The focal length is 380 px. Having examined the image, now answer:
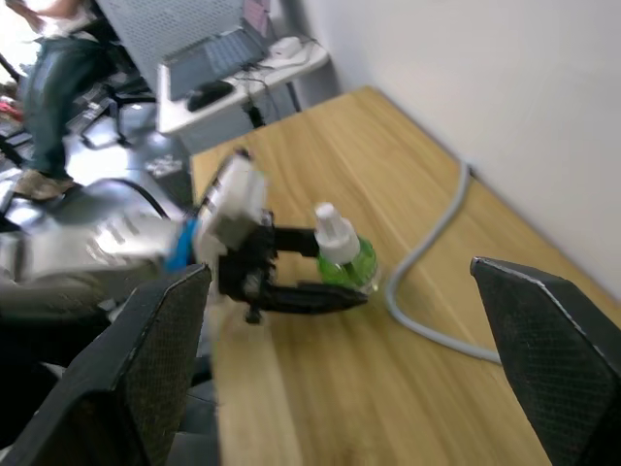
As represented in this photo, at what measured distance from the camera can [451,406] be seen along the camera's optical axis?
24.4 cm

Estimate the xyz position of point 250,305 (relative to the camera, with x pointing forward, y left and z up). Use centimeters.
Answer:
(29.3, 4.7, -5.5)

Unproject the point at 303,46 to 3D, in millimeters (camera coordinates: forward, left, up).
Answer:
(891, 20, 447)

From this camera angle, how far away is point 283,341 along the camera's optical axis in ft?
1.025

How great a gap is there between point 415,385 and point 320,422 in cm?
7.0

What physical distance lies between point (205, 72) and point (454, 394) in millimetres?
971

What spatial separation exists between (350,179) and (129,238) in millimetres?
249

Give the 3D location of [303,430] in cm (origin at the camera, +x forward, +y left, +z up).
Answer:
(26.0, 0.6, -13.6)

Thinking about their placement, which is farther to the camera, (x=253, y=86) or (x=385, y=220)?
(x=253, y=86)

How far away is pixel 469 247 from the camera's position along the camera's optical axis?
328 millimetres

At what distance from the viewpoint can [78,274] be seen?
283 millimetres

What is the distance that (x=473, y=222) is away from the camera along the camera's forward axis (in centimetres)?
34.5

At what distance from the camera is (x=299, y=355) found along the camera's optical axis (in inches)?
11.78

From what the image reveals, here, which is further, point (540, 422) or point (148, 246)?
point (148, 246)

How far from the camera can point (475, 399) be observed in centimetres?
24.3

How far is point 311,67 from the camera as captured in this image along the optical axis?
0.826m

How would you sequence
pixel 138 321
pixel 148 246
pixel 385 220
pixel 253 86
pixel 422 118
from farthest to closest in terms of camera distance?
pixel 253 86, pixel 422 118, pixel 385 220, pixel 148 246, pixel 138 321

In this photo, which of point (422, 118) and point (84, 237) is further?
point (422, 118)

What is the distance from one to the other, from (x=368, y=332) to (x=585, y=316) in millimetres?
238

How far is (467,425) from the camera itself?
0.768ft

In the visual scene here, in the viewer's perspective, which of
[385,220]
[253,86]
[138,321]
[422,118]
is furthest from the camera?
[253,86]

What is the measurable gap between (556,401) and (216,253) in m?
0.241

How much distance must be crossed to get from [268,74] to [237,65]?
0.129m
